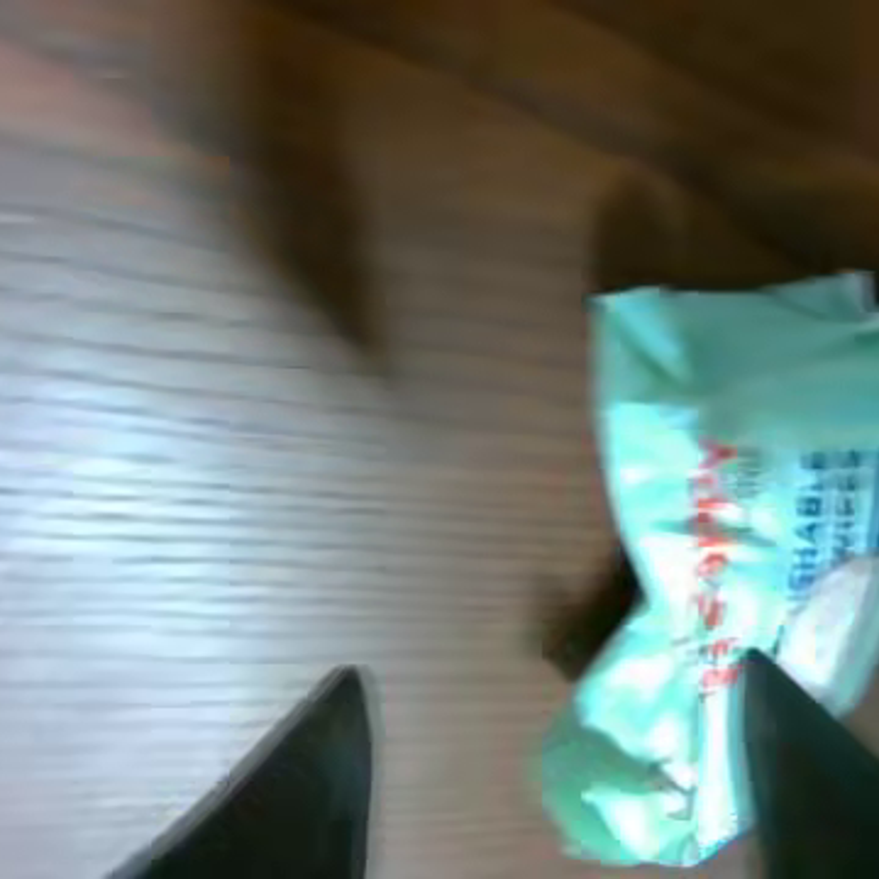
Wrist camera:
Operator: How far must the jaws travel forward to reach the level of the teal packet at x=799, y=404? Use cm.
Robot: 3.5
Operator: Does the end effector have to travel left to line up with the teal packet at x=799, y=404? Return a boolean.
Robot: false
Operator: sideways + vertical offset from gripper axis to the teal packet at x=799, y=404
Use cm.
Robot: right by 3.8 and up by 2.7
